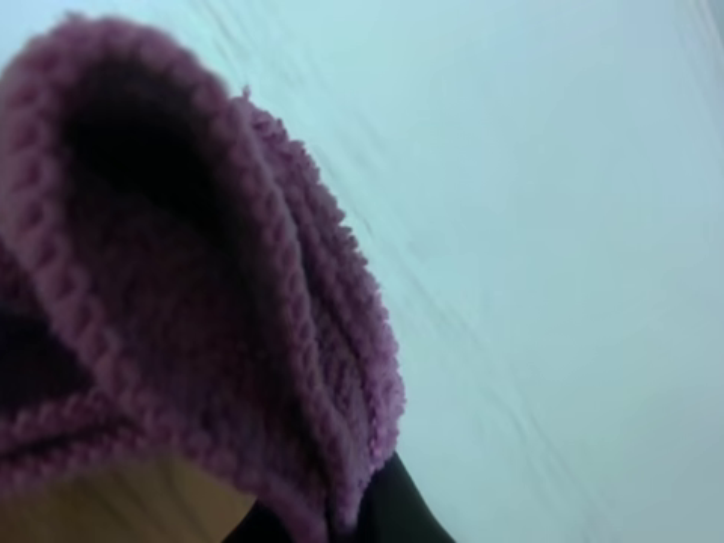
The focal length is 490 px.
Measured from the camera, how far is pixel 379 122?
12.37 inches

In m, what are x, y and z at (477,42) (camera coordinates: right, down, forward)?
(0.065, -0.129, 0.279)

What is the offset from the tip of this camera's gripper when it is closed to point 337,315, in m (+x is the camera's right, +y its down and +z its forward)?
(0.001, -0.026, -0.006)

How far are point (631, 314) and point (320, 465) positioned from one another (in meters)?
0.35

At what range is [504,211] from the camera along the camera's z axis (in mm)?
335

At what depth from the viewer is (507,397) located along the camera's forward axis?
0.43m

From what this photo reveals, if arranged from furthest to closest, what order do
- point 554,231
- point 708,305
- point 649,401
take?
point 649,401 > point 708,305 > point 554,231

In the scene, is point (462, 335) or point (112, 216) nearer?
point (112, 216)

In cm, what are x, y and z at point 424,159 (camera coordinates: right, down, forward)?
(4.0, -7.3, 32.3)

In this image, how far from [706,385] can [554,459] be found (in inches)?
5.62

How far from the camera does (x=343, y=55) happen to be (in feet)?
0.96

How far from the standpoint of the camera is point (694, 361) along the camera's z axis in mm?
387

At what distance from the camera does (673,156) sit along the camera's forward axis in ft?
0.99

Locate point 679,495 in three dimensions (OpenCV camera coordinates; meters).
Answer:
(0.296, 0.210, 0.469)

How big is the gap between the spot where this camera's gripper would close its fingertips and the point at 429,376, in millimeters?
349

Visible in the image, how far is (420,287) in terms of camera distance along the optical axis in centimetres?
38.2

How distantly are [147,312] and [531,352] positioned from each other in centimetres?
37.5

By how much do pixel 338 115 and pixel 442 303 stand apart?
16.4 cm

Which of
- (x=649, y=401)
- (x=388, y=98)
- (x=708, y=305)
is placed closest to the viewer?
(x=388, y=98)

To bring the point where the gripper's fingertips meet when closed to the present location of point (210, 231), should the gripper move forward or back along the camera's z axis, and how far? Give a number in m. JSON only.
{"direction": "back", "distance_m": 0.020}

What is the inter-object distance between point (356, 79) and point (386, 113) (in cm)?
2.8

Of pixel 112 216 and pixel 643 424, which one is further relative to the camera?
pixel 643 424

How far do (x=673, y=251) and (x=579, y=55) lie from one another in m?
0.15

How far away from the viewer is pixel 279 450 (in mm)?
71

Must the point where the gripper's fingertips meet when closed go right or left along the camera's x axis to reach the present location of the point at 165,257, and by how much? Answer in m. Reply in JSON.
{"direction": "left", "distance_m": 0.023}

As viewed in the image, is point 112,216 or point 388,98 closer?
point 112,216

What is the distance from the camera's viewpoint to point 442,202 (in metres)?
0.34
